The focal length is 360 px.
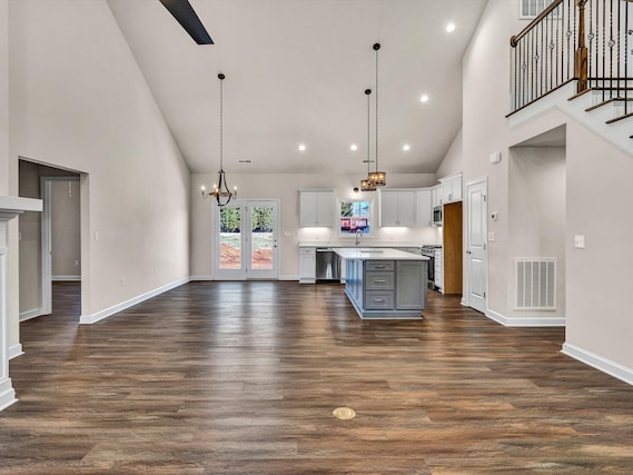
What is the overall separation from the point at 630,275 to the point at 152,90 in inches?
289

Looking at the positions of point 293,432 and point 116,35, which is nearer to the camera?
point 293,432

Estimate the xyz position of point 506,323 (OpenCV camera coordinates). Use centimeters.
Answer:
(250, 113, 474)

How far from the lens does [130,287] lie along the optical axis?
590 cm

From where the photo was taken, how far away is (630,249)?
2955 millimetres

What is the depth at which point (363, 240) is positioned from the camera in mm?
9303

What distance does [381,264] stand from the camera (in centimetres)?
511

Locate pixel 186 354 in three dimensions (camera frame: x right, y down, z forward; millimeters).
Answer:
(-1318, 1181, 3605)

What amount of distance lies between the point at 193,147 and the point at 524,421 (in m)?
7.98

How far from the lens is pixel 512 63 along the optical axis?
15.4 feet

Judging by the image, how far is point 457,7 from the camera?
17.6ft

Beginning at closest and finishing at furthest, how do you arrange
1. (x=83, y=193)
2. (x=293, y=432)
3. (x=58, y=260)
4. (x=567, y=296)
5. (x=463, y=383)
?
1. (x=293, y=432)
2. (x=463, y=383)
3. (x=567, y=296)
4. (x=83, y=193)
5. (x=58, y=260)

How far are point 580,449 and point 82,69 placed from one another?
6118 millimetres

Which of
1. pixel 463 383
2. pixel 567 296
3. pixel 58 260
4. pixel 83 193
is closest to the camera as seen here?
pixel 463 383

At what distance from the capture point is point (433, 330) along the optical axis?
4505 millimetres

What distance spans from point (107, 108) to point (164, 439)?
15.8ft

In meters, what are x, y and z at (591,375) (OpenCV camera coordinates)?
(2.35, 1.18, 3.09)

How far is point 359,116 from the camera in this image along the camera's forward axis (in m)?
7.41

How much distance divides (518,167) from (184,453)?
483cm

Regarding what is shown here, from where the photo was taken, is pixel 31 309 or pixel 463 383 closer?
pixel 463 383

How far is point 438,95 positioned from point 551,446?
6344 mm

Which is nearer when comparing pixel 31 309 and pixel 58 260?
pixel 31 309

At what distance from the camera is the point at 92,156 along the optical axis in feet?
15.8
